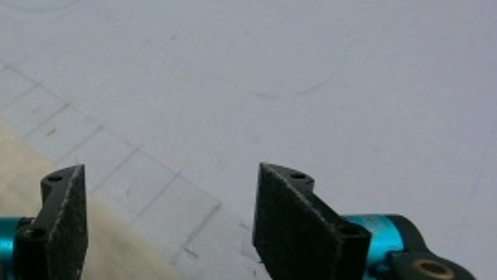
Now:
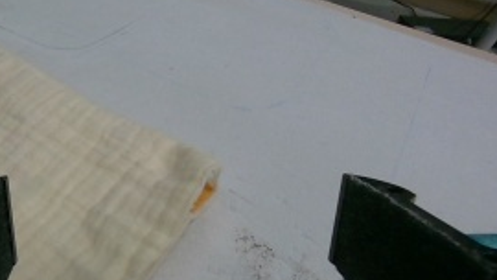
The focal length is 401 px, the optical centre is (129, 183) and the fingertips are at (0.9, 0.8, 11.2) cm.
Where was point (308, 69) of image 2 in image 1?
[356, 35]
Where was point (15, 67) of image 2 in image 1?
out of view
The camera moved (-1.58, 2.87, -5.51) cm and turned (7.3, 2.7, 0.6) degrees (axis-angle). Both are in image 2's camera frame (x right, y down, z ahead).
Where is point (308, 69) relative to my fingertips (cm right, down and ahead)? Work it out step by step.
In image 1: (356, 35)
Lens distortion: small
With the camera's turn undone = (356, 35) rotated by (-7.3, -2.7, -0.6) degrees = (323, 91)
Shift in y = 91 - 69 = 22 px
Pixels from centre = 91 - 183 = -92 px
Depth = (focal length × move down - pixels from centre × move ahead) / shift = (401 × 2.87 - (-92) × (-5.51)) / 22 = (1150.87 - 506.92) / 22 = 643.95 / 22 = 29.3 cm
Right of the camera = (x - centre x) × depth / focal length = (308 - 129) × 29.3 / 401 = 13.1 cm
Down from the camera = (y - centre y) × depth / focal length = (69 - 183) × 29.3 / 401 = -8.3 cm
From the fingertips = (right, down, depth) - fingertips = (13.1, -8.3, 29.3) - (0.9, 0.8, 11.2) = (12.2, -9.1, 18.1) cm
Would closing now pinch that exact spot? no
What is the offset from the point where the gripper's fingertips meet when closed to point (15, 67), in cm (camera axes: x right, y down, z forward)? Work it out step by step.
In image 1: out of view, so can't triangulate
Depth ≈ 24.5 cm
Right of the camera = (x - centre x) × depth / focal length = (15 - 129) × 24.5 / 401 = -7.0 cm
Down from the camera = (y - centre y) × depth / focal length = (67 - 183) × 24.5 / 401 = -7.1 cm
From the fingertips = (right, down, depth) - fingertips = (-7.0, -7.1, 24.5) - (0.9, 0.8, 11.2) = (-7.9, -7.9, 13.3) cm
Would closing now pinch that exact spot? no
